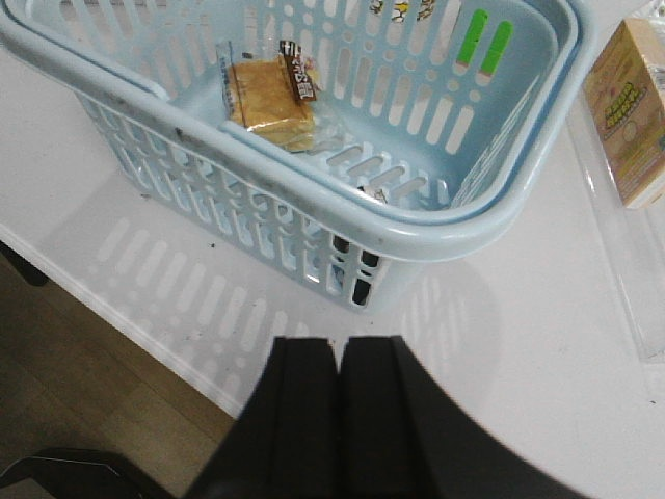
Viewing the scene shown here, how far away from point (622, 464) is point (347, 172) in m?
0.308

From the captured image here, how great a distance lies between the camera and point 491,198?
0.238 meters

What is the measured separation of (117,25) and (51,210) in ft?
0.529

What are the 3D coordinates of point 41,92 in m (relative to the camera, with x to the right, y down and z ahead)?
(-0.272, -0.137, 0.488)

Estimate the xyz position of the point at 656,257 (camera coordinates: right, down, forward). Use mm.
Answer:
(287, 18, 454)

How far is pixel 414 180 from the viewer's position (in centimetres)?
46.7

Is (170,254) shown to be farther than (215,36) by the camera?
No

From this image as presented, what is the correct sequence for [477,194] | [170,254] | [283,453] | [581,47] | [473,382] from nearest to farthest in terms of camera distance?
[283,453] → [477,194] → [581,47] → [473,382] → [170,254]

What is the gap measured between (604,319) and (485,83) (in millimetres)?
214

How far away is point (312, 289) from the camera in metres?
0.401

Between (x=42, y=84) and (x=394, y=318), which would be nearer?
(x=394, y=318)

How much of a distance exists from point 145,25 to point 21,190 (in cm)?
17.5

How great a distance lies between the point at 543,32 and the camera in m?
0.331

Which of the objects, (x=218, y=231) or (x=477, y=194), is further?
(x=218, y=231)

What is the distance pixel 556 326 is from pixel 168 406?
94.9cm

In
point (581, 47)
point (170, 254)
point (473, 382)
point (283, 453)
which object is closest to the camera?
point (283, 453)

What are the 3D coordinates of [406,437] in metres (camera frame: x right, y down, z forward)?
(0.012, 0.032, 0.081)

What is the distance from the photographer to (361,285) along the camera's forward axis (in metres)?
0.352

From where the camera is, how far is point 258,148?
24.0cm

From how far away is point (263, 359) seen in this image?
37.9cm

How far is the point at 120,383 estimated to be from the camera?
3.782 ft

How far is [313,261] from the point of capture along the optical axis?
367 mm

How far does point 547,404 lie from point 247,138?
0.974 feet
